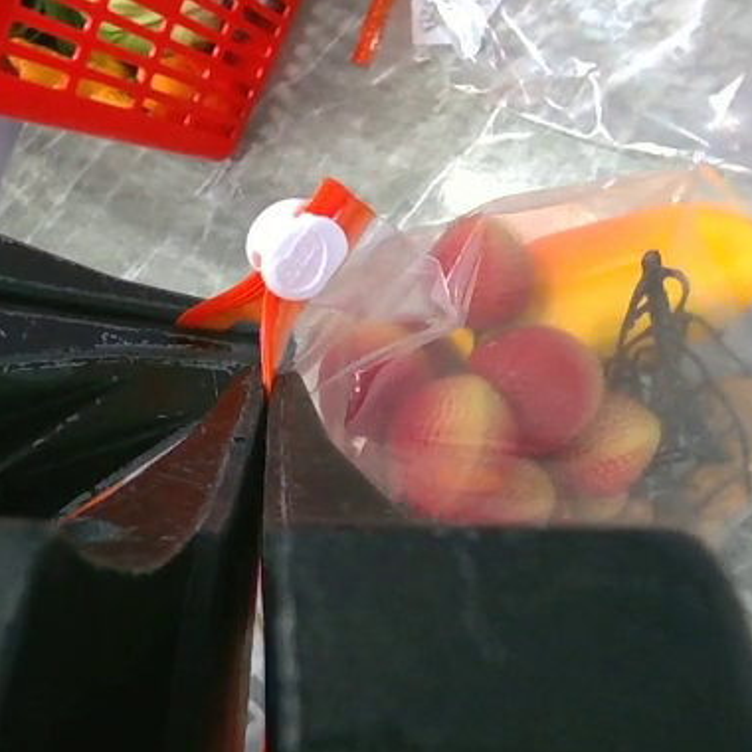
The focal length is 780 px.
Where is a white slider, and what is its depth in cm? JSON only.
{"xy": [295, 248], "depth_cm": 13.4}
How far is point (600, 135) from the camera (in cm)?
41.0
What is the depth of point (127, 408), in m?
0.166
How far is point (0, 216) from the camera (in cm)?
67.6
